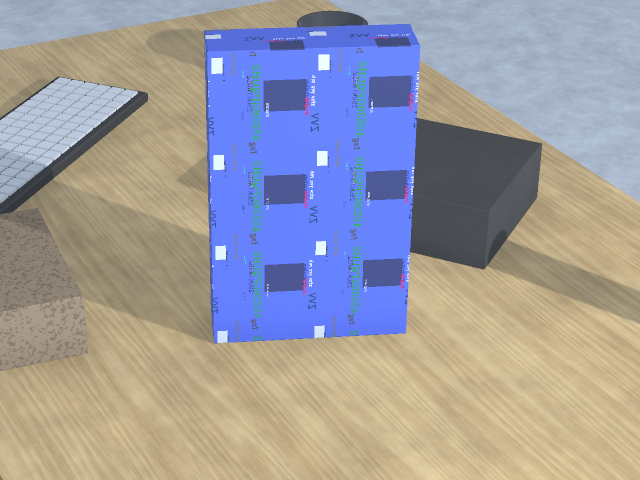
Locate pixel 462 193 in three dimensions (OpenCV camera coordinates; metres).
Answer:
(0.147, -0.048, 1.566)

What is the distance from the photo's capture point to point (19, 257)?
145.0 centimetres

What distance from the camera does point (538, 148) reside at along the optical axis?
5.457 ft

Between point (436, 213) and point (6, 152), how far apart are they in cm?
52.3

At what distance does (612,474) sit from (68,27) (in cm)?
320.5

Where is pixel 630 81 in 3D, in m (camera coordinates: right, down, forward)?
(0.810, -0.414, 3.961)

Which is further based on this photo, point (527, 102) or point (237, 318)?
point (527, 102)

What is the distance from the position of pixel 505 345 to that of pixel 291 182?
10.44 inches

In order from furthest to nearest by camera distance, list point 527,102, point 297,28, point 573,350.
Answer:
1. point 527,102
2. point 573,350
3. point 297,28

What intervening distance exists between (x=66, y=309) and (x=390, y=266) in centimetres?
30.2

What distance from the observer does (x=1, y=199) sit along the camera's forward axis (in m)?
1.650

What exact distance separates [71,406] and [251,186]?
0.829ft

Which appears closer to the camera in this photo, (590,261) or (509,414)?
(509,414)

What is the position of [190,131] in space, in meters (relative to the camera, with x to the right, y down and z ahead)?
(-0.158, -0.132, 1.847)

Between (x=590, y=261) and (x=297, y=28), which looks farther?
(x=590, y=261)

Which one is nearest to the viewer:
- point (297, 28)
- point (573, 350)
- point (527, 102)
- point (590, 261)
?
point (297, 28)

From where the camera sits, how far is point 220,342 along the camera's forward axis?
144.0 cm

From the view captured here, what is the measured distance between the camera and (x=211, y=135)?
1.332 meters

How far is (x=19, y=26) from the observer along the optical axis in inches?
166.71

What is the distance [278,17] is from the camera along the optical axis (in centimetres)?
218.3

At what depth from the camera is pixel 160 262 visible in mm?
1571

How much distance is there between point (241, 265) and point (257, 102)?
0.540ft

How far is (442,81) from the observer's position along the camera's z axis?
1.990 meters
